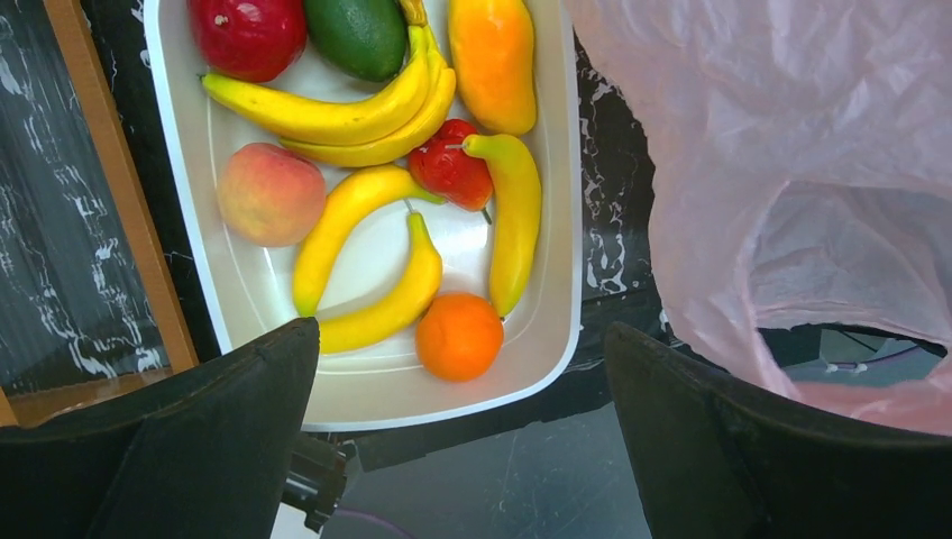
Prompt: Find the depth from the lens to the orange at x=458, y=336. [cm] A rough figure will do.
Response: 39 cm

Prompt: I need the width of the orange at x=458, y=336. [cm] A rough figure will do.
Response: 7 cm

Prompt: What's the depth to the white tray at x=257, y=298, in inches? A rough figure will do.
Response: 16 in

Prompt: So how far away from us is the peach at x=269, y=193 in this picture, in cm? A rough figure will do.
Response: 33 cm

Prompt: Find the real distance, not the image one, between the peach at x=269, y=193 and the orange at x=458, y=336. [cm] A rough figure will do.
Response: 18 cm

